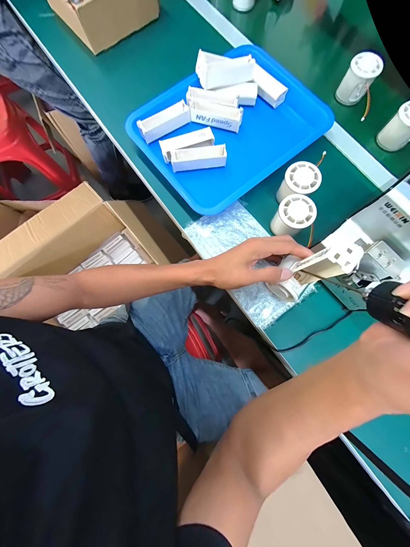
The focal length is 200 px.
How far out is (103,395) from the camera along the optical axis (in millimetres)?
270

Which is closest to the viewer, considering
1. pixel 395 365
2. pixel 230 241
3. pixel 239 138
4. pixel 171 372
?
pixel 395 365

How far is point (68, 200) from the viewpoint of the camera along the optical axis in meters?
0.790

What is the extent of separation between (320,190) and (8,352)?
58.0cm

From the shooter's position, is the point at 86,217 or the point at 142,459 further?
the point at 86,217

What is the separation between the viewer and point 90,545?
14.7 cm

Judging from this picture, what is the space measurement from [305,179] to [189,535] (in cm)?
46.3

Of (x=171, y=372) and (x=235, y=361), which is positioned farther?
(x=235, y=361)

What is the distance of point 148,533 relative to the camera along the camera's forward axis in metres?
0.176

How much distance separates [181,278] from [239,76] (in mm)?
417

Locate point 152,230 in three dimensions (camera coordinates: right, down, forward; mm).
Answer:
(-243, -200, 922)

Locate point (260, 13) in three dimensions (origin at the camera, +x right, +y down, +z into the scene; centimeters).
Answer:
(14.4, -67.6, 52.1)

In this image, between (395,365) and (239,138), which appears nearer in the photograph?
(395,365)

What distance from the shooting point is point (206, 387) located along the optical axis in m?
0.502

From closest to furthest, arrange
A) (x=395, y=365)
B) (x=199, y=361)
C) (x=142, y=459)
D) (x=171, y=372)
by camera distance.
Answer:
1. (x=395, y=365)
2. (x=142, y=459)
3. (x=171, y=372)
4. (x=199, y=361)

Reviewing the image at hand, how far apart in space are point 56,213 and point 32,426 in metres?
0.827

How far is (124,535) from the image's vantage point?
0.164 meters

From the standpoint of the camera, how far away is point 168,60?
549 mm

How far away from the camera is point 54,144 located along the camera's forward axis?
1063mm

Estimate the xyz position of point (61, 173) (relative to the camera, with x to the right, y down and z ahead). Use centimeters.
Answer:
(-75.0, -52.2, 104.8)

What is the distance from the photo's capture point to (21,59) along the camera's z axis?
611mm

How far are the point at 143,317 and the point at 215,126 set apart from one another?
1.509 ft

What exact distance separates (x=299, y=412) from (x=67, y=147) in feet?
4.950
